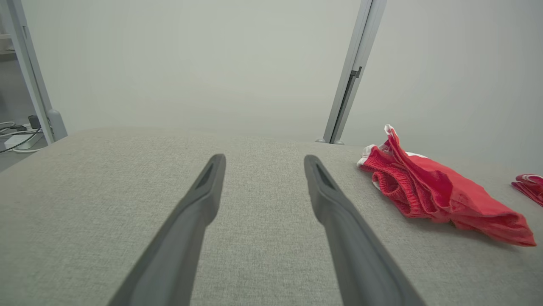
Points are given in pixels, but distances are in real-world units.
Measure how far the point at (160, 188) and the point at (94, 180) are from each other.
Somewhere around 8.8 cm.
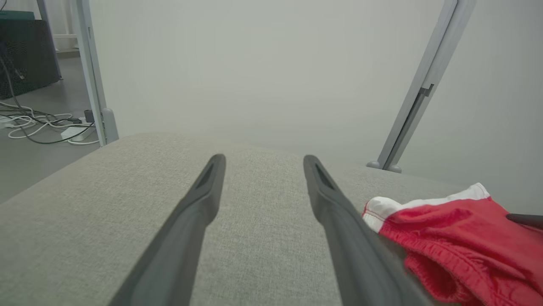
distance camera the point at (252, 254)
Approximately 19.2 cm.
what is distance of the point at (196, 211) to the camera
The camera is 7.2 cm from the point at (196, 211).
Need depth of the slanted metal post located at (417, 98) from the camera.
Depth: 58.6 cm.
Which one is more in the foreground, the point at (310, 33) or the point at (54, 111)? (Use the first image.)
The point at (310, 33) is nearer the lens.
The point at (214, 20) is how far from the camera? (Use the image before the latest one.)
58.3 cm or so.
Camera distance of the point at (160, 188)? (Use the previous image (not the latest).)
It's roughly 26.1 cm from the lens.
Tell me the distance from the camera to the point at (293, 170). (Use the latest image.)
33.5 cm.
